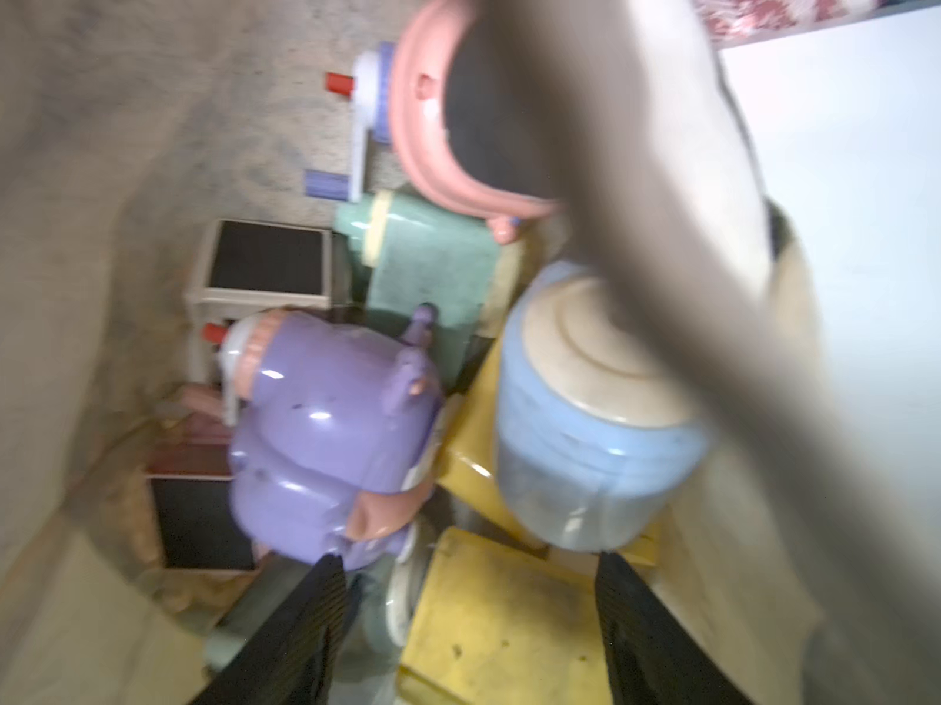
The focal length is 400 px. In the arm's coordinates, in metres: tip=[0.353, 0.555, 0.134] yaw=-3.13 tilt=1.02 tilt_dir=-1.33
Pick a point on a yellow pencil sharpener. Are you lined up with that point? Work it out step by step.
Yellow pencil sharpener: pixel (497, 628)
Spot straight below the gripper: (537, 580)
Error right in the image ≈ -0.016 m
Error up in the image ≈ -0.015 m
Image right, in the arm's axes = (cos(yaw), sin(yaw)) = (cos(-3.13), sin(-3.13)) = (-1.000, -0.012)
Image up, in the arm's axes = (-sin(yaw), cos(yaw)) = (0.012, -1.000)
Move = error right · image right + error up · image up = -0.016 · (-1.000, -0.012) + (-0.015) · (0.012, -1.000) = (0.016, 0.015) m
New position = tip + move = (0.353, 0.555) + (0.016, 0.015) = (0.369, 0.570) m
Length of the move = √(0.016² + 0.015²) = 0.022 m
Lined up (within 0.02 m)? 0.022 ≥ 0.02, so no
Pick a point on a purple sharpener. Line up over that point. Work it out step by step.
Purple sharpener: pixel (332, 426)
Spot straight below the gripper: (537, 580)
Error right in the image ≈ -0.050 m
Error up in the image ≈ 0.040 m
Image right, in the arm's axes = (cos(yaw), sin(yaw)) = (cos(-3.13), sin(-3.13)) = (-1.000, -0.012)
Image up, in the arm's axes = (-sin(yaw), cos(yaw)) = (0.012, -1.000)
Move = error right · image right + error up · image up = -0.050 · (-1.000, -0.012) + 0.040 · (0.012, -1.000) = (0.050, -0.039) m
New position = tip + move = (0.353, 0.555) + (0.050, -0.039) = (0.403, 0.516) m
Length of the move = √(0.050² + (-0.039)²) = 0.063 m
Lined up to begin with (within 0.02 m)? 0.063 ≥ 0.02, so no
